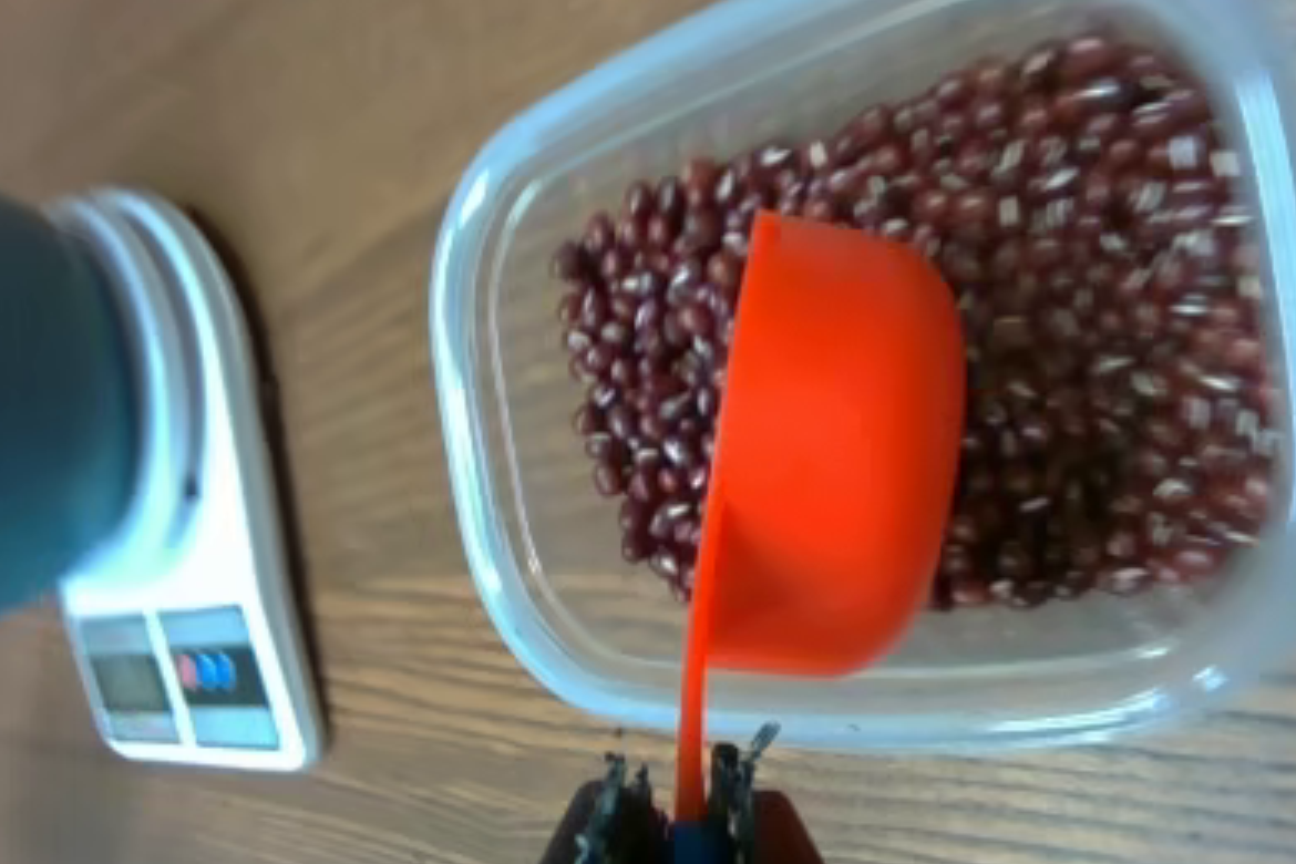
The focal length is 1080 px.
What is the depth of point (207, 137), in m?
0.401
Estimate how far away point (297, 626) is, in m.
0.381
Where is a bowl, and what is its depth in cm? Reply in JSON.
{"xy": [1101, 666], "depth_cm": 14.8}
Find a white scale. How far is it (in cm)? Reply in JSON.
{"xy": [177, 599], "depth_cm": 39.8}
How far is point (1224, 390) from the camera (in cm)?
16.7
